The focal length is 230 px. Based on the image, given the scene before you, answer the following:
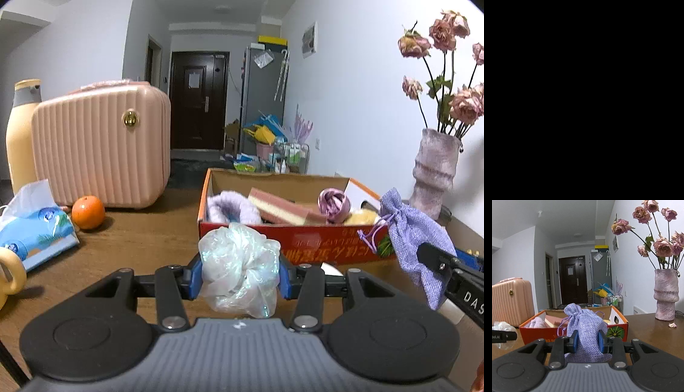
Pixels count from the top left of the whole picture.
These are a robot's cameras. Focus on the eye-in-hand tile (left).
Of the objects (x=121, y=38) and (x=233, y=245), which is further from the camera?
(x=121, y=38)

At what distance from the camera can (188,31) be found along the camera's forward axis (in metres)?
3.474

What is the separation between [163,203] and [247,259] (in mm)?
369

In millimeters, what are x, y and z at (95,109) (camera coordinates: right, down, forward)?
(-256, -162, 313)

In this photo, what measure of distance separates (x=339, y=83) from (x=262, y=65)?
1.561 meters

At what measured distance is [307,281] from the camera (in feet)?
0.292

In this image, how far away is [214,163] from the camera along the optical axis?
121.3cm

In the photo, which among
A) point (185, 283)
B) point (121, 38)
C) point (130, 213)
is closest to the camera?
point (185, 283)

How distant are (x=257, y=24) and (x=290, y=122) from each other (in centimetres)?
232.3

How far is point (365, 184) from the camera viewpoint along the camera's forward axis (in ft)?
3.681

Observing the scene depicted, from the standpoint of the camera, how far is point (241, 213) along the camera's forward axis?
11.18 inches

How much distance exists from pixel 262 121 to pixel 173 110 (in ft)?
8.518

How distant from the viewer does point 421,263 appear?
0.150 m

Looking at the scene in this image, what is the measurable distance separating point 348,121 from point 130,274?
1.513 meters

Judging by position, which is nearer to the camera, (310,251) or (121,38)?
(310,251)

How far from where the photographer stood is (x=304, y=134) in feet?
6.804

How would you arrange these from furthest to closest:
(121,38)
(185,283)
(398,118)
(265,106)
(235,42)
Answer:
(235,42)
(265,106)
(121,38)
(398,118)
(185,283)

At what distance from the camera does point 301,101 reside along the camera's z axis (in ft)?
6.990

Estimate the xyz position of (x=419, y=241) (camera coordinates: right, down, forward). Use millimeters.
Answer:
(165, 37, 157)

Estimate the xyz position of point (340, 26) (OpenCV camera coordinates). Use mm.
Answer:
(735, -1284, 1165)

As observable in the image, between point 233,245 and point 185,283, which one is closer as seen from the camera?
point 185,283

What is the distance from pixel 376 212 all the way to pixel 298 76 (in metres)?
2.316

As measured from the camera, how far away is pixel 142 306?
0.695ft
